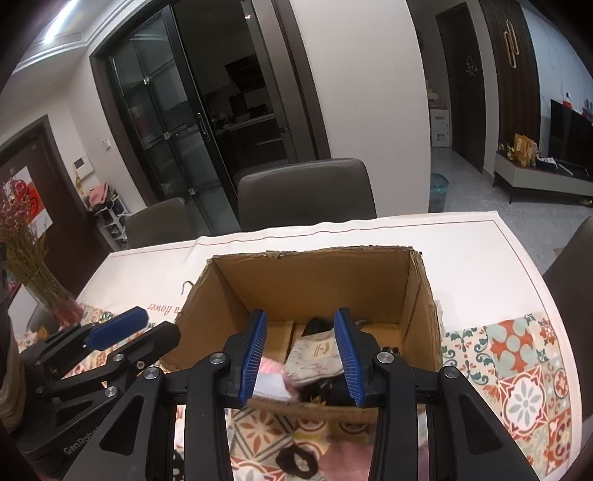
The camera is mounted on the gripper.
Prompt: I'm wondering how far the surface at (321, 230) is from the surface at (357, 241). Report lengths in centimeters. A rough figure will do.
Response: 9 cm.

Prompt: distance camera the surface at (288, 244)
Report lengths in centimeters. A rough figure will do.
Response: 51 cm.

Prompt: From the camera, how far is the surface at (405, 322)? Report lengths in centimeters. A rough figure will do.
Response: 25 cm.

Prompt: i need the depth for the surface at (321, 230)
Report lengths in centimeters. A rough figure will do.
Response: 52 cm.

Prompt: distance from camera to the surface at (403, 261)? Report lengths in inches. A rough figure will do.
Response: 8 in.

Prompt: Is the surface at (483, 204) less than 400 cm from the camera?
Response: Yes.

